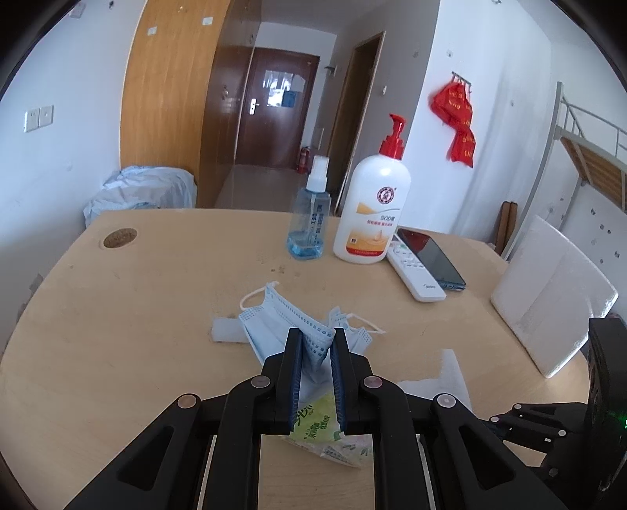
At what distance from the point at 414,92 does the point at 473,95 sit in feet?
1.701

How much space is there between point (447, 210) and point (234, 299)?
1.973 metres

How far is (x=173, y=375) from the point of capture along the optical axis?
15.0 cm

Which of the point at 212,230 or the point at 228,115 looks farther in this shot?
the point at 228,115

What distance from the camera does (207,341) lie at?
18.3 centimetres

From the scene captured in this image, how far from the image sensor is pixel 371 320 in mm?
243

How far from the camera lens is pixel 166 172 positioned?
111.0cm

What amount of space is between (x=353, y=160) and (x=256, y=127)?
82.50 inches

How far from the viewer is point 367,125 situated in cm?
179.6

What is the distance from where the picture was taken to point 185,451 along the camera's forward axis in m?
0.045

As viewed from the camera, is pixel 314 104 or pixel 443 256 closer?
pixel 443 256

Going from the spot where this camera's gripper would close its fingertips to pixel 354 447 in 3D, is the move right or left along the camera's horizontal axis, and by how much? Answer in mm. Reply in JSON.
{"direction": "right", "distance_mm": 24}

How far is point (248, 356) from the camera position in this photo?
0.598 ft

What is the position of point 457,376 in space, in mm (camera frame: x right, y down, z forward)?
(142, 102, 195)

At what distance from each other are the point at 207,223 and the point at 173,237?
0.202 feet

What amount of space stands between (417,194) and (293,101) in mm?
2781

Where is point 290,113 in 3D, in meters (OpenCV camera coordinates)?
(-0.390, -2.508, 3.174)

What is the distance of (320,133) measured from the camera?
3076mm

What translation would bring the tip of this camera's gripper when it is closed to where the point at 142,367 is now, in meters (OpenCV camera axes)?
(-0.136, 0.040, 0.014)

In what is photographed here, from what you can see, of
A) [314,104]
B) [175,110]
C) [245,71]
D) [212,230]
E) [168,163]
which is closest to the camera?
[212,230]

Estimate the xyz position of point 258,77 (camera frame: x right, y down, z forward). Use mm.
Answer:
(-856, -2952, 2689)

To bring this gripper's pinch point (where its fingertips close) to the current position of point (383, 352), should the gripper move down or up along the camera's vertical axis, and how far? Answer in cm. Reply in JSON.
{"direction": "down", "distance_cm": 4.0}

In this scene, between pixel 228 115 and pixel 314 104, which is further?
pixel 314 104

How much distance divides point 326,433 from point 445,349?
16.8 cm

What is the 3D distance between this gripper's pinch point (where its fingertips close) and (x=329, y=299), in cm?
12.8

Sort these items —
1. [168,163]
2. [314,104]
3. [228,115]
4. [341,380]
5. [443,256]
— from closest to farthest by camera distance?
[341,380] < [443,256] < [168,163] < [228,115] < [314,104]

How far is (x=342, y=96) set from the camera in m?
2.262
